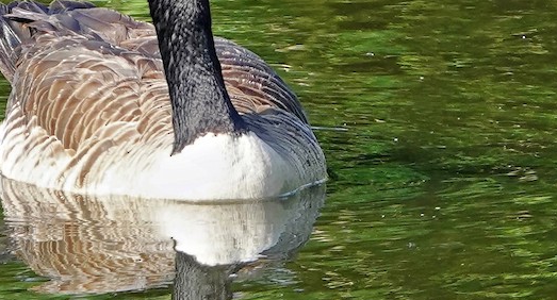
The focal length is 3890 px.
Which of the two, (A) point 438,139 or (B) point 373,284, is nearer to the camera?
(B) point 373,284

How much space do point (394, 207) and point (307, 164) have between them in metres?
1.08

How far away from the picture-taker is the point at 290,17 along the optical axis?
25.0 m

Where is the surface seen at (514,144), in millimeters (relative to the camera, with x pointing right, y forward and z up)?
(1183, 19530, 29)

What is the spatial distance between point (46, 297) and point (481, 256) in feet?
5.98

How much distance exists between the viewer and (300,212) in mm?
18464

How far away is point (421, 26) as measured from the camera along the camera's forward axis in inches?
927

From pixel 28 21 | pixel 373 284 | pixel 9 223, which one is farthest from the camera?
pixel 28 21

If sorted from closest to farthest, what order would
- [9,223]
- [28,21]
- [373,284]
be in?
1. [373,284]
2. [9,223]
3. [28,21]

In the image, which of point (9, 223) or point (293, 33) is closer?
point (9, 223)

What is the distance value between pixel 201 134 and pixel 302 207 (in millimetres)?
610

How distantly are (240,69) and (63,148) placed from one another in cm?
141

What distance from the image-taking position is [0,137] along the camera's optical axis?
68.2ft

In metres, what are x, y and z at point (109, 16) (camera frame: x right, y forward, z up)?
(-0.98, 22.48, 0.77)

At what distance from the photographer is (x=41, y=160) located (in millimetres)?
19847

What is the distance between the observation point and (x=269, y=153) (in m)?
18.7

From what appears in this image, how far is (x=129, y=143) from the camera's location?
19.6 meters

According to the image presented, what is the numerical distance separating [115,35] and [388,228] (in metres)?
5.03

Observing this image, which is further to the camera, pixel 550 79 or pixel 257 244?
pixel 550 79

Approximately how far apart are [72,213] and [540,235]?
10.3 ft

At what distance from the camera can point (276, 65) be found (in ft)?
77.0

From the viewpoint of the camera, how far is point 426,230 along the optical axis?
56.2ft

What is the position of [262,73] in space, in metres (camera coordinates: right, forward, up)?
(-0.08, 20.66, 0.40)
